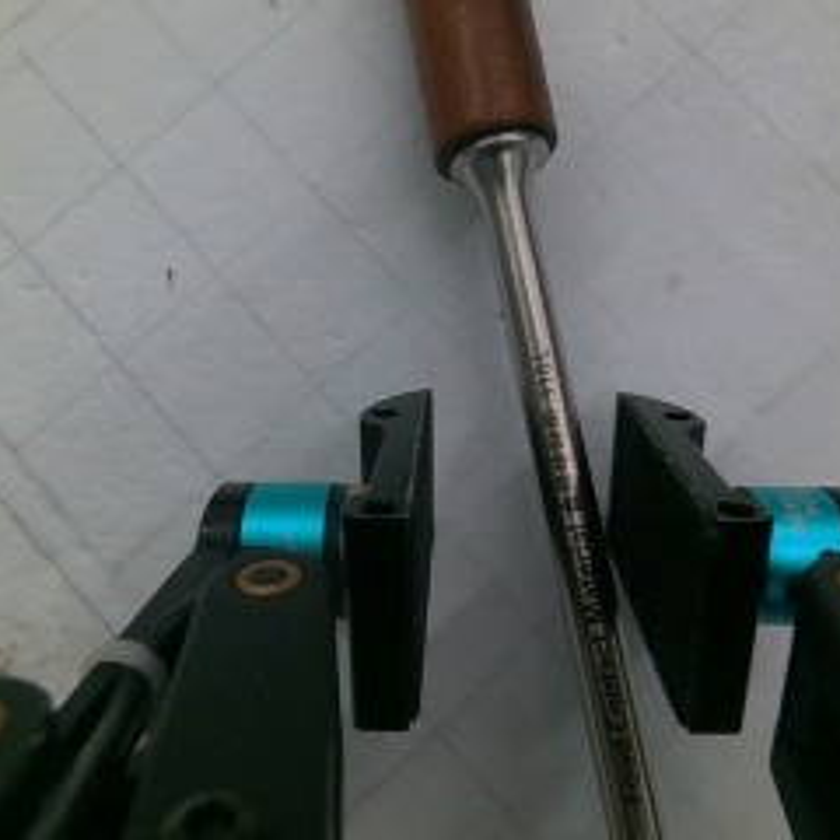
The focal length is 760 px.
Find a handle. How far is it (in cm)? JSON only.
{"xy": [474, 40], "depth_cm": 10.2}
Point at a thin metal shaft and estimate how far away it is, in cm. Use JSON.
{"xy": [495, 166], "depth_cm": 10.2}
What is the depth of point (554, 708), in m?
0.109
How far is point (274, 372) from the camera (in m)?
0.115
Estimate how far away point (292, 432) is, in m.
0.114
